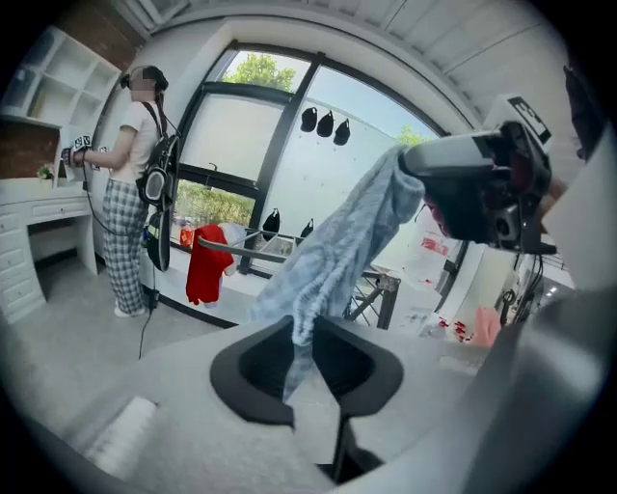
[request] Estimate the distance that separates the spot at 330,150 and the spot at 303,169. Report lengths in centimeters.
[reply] It's about 29.0 cm.
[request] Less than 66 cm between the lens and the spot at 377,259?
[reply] Nope
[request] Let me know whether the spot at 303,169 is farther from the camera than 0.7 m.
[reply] Yep
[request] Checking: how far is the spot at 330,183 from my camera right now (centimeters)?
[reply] It's 115.8 cm away.
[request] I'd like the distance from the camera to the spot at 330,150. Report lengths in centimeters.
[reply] Maybe 109.0 cm.
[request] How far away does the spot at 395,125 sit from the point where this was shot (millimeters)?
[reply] Its depth is about 1071 mm.
